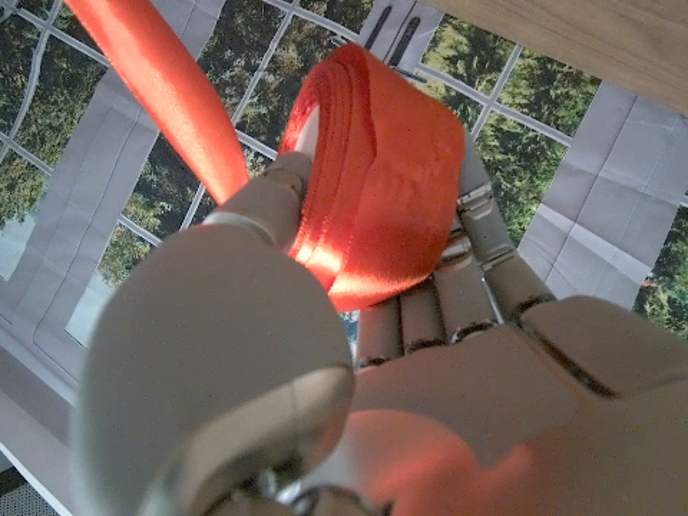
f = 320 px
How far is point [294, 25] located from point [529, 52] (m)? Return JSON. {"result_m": 0.347}
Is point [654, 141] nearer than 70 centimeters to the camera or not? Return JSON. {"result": true}
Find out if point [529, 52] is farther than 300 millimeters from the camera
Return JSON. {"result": true}
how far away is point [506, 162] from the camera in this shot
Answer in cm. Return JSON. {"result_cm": 41.4}
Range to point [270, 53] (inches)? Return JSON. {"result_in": 20.2}
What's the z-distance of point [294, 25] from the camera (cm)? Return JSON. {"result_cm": 50.8}
